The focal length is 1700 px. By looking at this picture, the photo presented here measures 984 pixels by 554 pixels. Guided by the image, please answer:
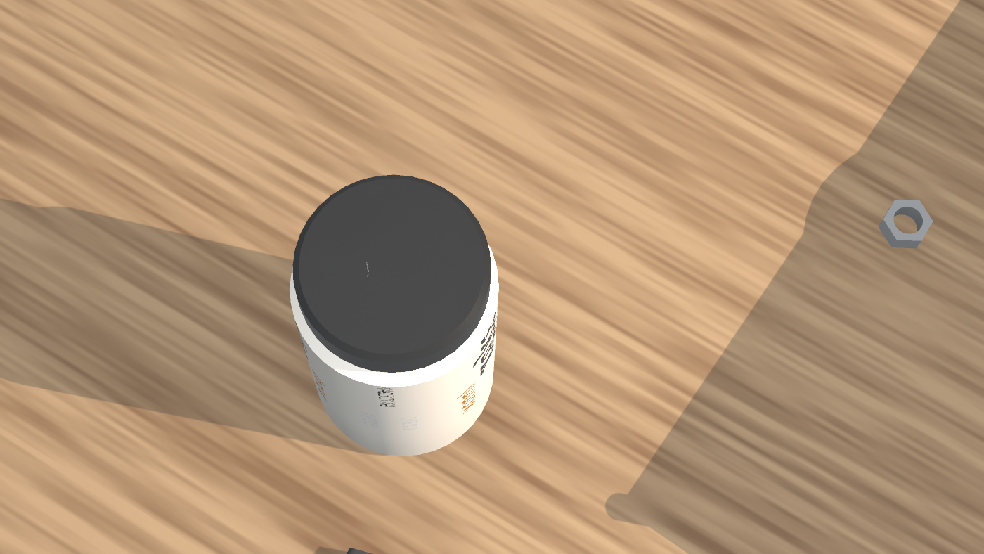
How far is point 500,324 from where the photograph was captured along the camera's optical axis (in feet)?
2.052

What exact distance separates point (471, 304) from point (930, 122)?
0.241 meters

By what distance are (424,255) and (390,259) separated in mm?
10

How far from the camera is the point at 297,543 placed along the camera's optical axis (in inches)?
23.57

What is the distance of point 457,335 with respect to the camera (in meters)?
0.499

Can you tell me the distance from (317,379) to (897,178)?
23.8cm

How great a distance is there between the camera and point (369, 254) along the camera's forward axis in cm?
50.5

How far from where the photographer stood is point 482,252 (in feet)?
1.661

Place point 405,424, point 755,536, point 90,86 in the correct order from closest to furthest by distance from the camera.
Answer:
point 405,424 → point 755,536 → point 90,86

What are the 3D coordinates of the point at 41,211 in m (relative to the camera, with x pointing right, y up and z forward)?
(-0.168, 0.025, 0.637)

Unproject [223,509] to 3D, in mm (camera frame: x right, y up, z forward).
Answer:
(-95, -82, 602)

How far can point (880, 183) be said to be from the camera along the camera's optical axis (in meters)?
0.645

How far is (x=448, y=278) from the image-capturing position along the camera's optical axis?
0.503m

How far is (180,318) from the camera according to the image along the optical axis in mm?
624

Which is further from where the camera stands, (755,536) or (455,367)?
(755,536)

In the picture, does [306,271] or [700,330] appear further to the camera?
[700,330]
